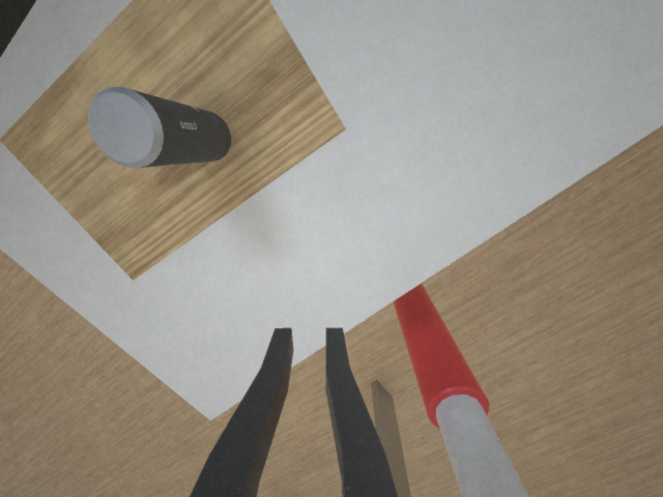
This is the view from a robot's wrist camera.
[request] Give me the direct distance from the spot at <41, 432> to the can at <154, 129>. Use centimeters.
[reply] 273.3 cm
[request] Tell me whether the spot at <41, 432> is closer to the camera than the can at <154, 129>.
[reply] no
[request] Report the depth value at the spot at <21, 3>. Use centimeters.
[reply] 55.3 cm
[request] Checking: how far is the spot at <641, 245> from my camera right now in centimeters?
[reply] 123.3 cm
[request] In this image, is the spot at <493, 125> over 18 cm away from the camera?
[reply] yes
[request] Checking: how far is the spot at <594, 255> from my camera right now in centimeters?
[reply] 125.7 cm
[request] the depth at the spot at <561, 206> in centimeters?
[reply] 119.4 cm
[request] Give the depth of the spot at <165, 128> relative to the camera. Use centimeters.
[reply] 20.0 cm
